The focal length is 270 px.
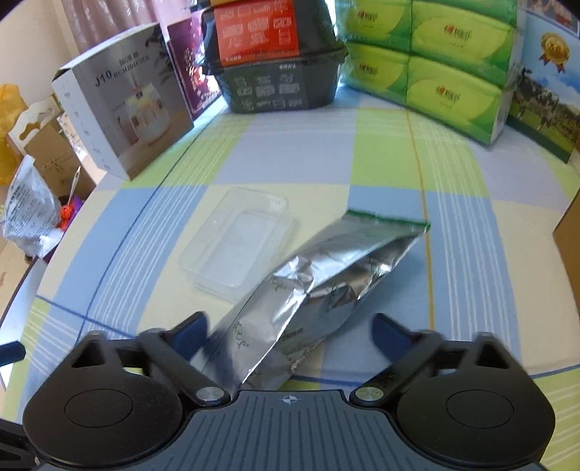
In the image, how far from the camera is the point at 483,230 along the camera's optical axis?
194 mm

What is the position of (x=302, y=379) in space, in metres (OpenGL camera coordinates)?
(0.008, -0.079, -0.154)

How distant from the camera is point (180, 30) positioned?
269mm

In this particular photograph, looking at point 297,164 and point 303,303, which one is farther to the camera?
point 297,164

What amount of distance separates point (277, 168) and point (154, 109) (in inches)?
7.74

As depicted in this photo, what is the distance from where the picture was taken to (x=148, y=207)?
27.3cm

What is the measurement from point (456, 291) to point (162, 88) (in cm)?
40.1

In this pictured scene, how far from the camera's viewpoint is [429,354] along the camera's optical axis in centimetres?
7.2

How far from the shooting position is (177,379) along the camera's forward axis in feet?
0.202

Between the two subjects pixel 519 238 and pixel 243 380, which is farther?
pixel 519 238

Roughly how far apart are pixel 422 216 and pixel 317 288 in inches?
6.05

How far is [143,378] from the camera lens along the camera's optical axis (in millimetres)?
57

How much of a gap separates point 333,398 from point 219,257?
0.178 meters

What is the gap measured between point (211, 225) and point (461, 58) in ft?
1.104

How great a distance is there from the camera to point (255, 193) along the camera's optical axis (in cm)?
25.7

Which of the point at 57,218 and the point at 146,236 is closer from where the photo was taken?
the point at 146,236

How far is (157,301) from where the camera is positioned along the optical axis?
0.201m

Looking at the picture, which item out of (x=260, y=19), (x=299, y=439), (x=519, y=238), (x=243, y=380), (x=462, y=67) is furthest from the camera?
(x=260, y=19)

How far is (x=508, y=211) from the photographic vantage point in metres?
0.201

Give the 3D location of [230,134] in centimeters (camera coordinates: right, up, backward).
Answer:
(-7.9, 15.7, -33.7)

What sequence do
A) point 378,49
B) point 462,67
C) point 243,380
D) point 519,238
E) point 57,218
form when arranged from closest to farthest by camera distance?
point 243,380
point 519,238
point 462,67
point 378,49
point 57,218

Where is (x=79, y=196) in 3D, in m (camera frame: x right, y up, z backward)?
(-0.791, 0.207, -0.786)

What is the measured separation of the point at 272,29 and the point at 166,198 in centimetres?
24.1
